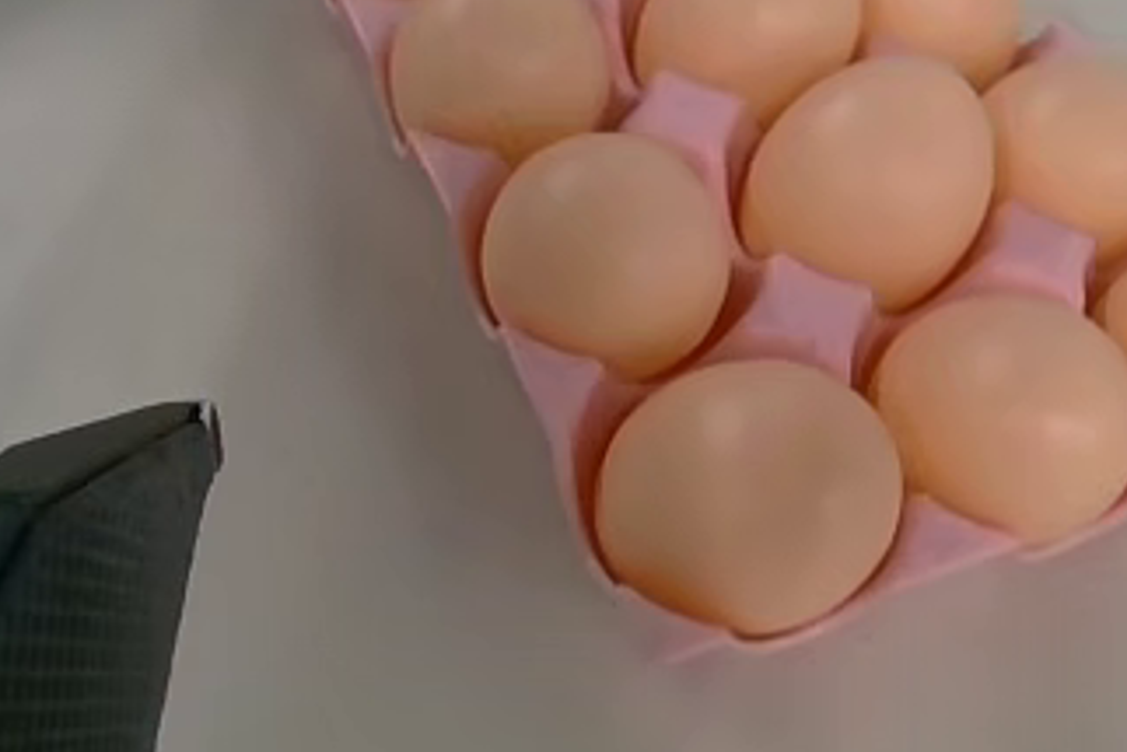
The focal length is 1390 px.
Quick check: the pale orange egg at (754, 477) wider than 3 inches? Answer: No.
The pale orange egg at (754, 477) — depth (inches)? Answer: 7.4 inches.
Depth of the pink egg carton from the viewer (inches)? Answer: 8.5 inches.
